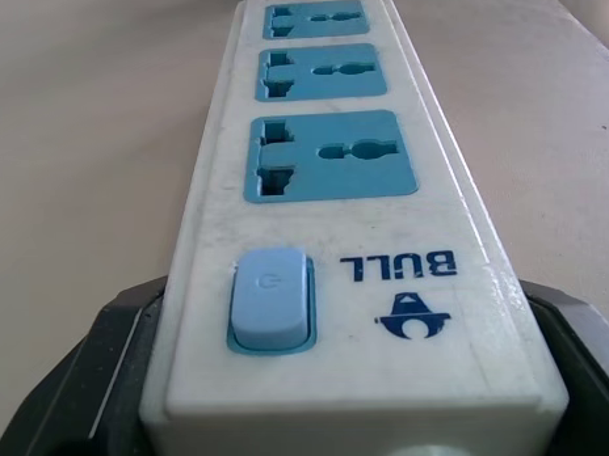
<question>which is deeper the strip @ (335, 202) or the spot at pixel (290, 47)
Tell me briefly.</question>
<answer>The spot at pixel (290, 47) is further away.</answer>
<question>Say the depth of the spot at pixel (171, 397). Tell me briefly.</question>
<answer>0.064 metres, roughly.</answer>
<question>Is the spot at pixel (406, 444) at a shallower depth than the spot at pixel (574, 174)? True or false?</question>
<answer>True.</answer>
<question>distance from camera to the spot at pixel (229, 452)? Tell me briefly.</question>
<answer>Maybe 0.068 metres.</answer>
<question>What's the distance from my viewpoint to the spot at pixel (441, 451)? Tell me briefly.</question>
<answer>Its depth is about 0.068 metres.</answer>
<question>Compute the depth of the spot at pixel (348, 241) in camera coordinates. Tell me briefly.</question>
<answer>0.084 metres or so.</answer>
